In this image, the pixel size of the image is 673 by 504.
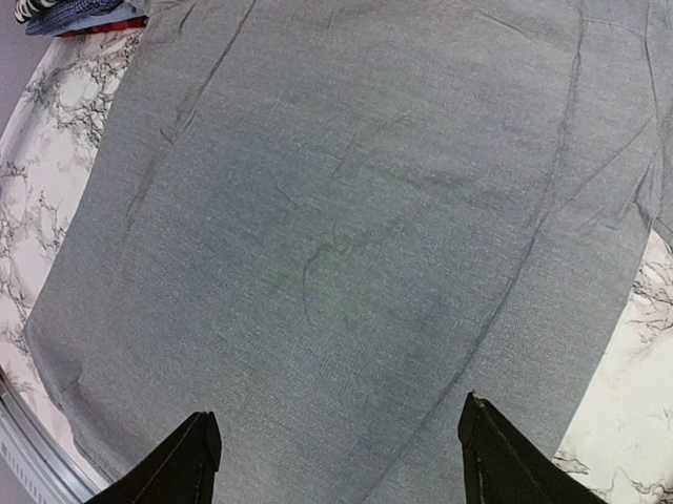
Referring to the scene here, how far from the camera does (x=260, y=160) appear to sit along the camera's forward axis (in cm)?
24.0

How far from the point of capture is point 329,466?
0.629ft

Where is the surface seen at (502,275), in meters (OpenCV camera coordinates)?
(0.098, 0.015, 0.187)

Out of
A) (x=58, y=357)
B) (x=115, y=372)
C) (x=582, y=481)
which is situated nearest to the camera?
(x=582, y=481)

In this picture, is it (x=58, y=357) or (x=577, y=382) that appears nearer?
(x=577, y=382)

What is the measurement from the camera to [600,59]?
0.639ft

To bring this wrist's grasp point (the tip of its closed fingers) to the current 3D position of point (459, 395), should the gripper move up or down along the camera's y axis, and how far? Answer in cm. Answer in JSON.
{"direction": "down", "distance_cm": 3.0}

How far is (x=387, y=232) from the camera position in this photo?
20.9 centimetres

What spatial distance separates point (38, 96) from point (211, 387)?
504 mm

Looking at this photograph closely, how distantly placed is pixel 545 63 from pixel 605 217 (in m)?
0.122

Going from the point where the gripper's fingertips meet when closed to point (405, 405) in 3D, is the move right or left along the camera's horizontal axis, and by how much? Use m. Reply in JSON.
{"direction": "right", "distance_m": 0.043}

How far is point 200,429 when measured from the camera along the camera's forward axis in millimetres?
81

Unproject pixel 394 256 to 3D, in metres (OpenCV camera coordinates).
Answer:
(0.038, 0.004, 0.206)

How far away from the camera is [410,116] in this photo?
0.732 feet

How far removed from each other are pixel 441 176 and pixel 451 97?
0.204ft

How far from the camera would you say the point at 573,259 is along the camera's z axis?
6.82 inches

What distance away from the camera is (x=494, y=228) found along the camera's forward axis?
19.3 centimetres

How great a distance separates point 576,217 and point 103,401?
0.365 metres

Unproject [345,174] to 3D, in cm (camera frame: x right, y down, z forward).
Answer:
(1.1, -4.6, 22.2)

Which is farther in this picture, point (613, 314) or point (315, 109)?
point (315, 109)

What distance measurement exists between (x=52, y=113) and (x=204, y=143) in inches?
11.80

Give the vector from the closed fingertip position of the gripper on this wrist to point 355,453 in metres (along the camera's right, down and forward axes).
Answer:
(0.015, 0.068, 0.096)

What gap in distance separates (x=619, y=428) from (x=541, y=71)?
24.4 cm

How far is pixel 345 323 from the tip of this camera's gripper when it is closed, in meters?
0.114

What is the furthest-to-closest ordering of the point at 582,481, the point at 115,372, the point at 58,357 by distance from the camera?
the point at 58,357, the point at 115,372, the point at 582,481

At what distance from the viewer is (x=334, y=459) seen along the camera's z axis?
192 mm
